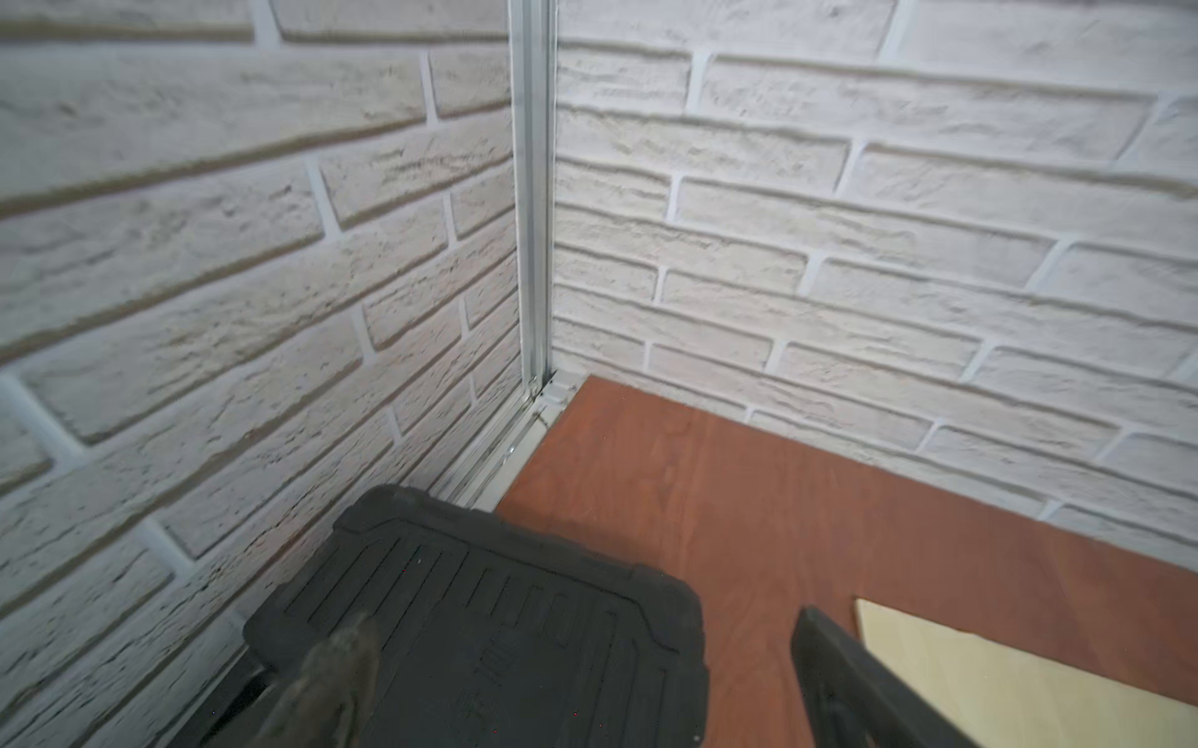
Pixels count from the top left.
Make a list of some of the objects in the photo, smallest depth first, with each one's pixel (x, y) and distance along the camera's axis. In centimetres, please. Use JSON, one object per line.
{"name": "black plastic case", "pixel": [494, 632], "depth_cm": 26.5}
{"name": "light wooden board", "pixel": [1000, 696], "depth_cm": 31.6}

